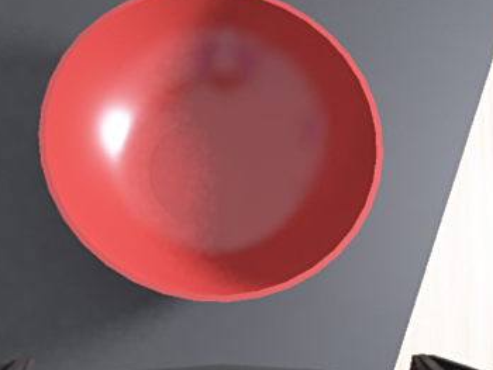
How far left or right should I steer the arm to line up with the bowl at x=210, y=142? Use centimeters.
0.5 centimetres left, approximately.
How far left or right should I steer the arm to line up with the surface at x=342, y=166? Use centimeters.
7.0 centimetres right, approximately.
How far left or right should I steer the arm to line up with the surface at x=171, y=30? Use centimeters.
2.7 centimetres left, approximately.
What's the depth of the bowl in this frame? Use centimeters.
It's 32.0 centimetres away.
How far does the hand have to reach forward to get level with the surface at x=171, y=30? Use centimeters.
Around 24.3 centimetres to go.
